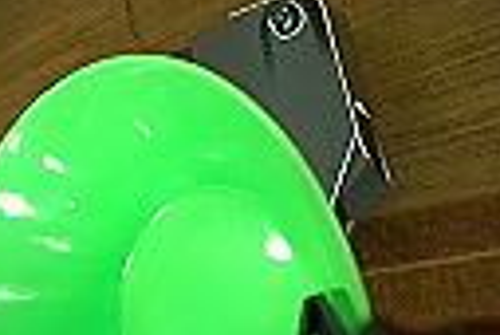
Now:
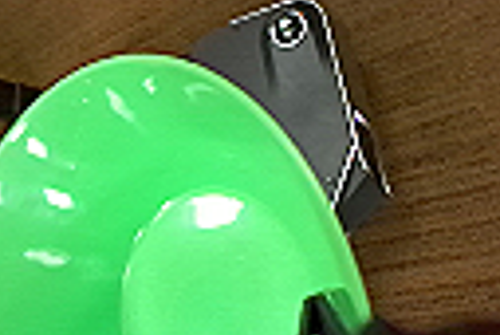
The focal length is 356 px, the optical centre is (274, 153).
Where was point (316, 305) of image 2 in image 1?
on the gripper
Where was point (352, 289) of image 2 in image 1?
on the gripper
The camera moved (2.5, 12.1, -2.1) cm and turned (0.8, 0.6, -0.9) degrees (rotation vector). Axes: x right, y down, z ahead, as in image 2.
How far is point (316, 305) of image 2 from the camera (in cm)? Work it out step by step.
Match in image 1: it moves with the camera, so can't triangulate
Depth by eye ≈ 12.2 cm
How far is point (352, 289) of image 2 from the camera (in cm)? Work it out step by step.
Match in image 1: it moves with the camera, so can't triangulate
Depth by eye ≈ 12.7 cm
